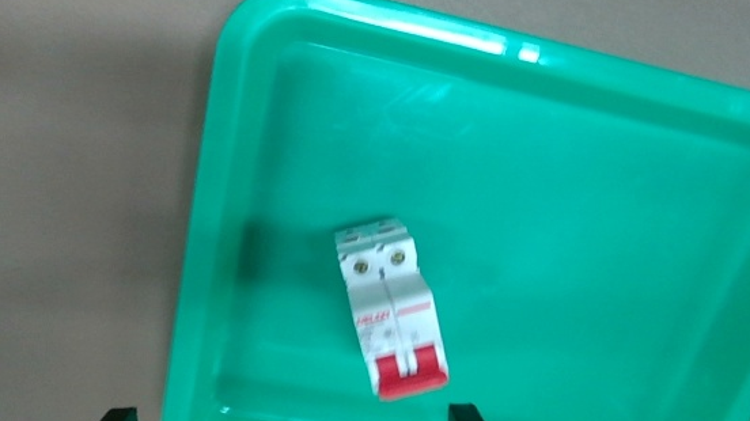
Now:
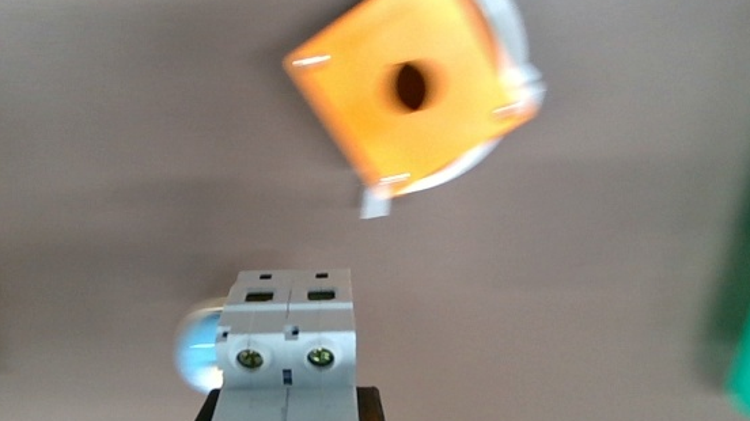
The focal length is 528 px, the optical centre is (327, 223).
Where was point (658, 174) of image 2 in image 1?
[82, 179]
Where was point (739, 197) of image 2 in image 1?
[174, 223]
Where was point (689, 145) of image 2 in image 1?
[112, 153]
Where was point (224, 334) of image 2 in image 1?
moved
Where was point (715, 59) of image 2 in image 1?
[124, 60]
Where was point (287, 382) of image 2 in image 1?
moved
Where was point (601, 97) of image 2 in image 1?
[6, 76]
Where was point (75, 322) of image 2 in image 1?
out of view
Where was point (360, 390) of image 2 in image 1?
on the gripper
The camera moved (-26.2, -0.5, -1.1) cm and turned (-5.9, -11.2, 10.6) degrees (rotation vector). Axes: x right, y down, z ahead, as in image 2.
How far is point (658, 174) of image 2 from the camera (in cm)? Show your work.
Same point in image 1: (82, 179)
Lens distortion: small
Without the rotation = (82, 179) rotated by (5.9, 11.2, -10.6) degrees = (188, 163)
Parallax in x = 188 - 658 = -470 px
Pixels from centre = 188 - 327 = -139 px
Depth = (focal length * move right - pixels from centre * move ahead) / parallax = (528 * (-26.2) - (-139) * (-1.1)) / (-470) = (-13833.6 - 152.9) / (-470) = -13986.5 / (-470) = 29.8 cm
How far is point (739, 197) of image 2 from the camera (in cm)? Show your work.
Same point in image 1: (174, 223)
Lens distortion: small
Without the rotation = (174, 223) rotated by (5.9, 11.2, -10.6) degrees = (278, 188)
Parallax in x = 278 - 739 = -461 px
Pixels from centre = 278 - 327 = -49 px
Depth = (focal length * move right - pixels from centre * move ahead) / parallax = (528 * (-26.2) - (-49) * (-1.1)) / (-461) = (-13833.6 - 53.9) / (-461) = -13887.5 / (-461) = 30.1 cm
